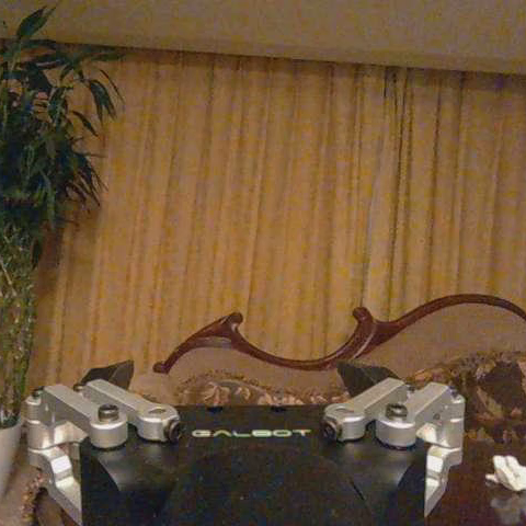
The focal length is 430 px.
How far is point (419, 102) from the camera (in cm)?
242.3
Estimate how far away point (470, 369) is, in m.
1.598
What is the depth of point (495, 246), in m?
2.371
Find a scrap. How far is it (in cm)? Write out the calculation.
Position in the image: (515, 473)
Opposite edges: (508, 489), (519, 464)
Size in the image = sqrt((519 - 508)^2 + (489 - 464)^2) = 27 px
Physical size: about 3.5 cm
Depth = focal length * physical size / size in the image = 430 * 3.5 / 27 = 55.7 cm
